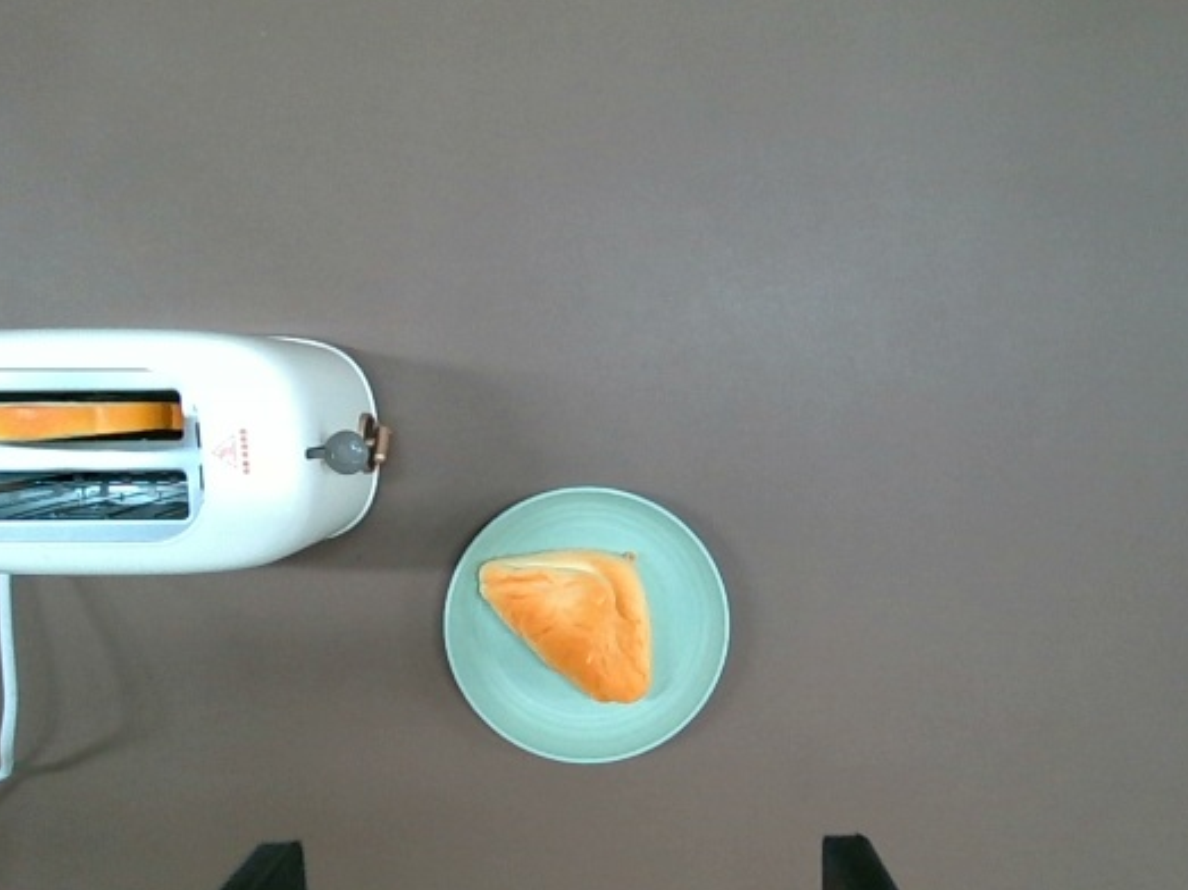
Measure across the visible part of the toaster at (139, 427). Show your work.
Physical size ≈ 12.6 cm
Edges: (139, 332), (139, 573)
Size in pixels = 573 − 332 = 241 px
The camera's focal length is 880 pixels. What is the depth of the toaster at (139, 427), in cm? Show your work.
Depth = focal length × physical size / size in pixels = 880 × 12.6 / 241 = 46.0 cm
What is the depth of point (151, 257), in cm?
58.9
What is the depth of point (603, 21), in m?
0.575
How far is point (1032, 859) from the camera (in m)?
0.668
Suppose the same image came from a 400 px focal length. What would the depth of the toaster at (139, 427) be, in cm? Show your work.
Depth = focal length × physical size / size in pixels = 400 × 12.6 / 241 = 20.9 cm
